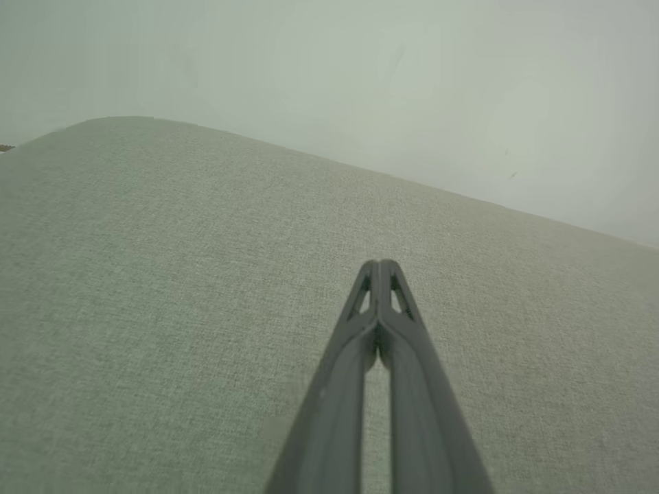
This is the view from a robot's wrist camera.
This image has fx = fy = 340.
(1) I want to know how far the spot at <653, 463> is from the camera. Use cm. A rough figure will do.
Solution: 17 centimeters
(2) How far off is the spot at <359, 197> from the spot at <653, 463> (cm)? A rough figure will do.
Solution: 30 centimeters
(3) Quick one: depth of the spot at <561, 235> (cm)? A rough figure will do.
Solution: 38 centimeters
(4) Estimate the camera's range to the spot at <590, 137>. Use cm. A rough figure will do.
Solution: 49 centimeters
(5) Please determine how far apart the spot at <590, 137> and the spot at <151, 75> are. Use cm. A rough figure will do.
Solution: 71 centimeters
